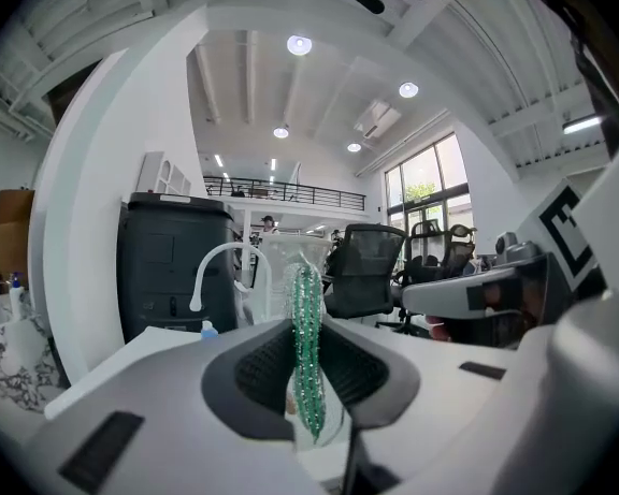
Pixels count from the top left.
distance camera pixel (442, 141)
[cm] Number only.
379.8

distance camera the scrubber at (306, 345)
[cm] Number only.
9.5

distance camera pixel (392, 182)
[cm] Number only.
617.8

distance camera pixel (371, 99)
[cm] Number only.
375.1

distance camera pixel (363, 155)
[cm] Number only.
657.1

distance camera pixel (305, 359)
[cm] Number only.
9.6

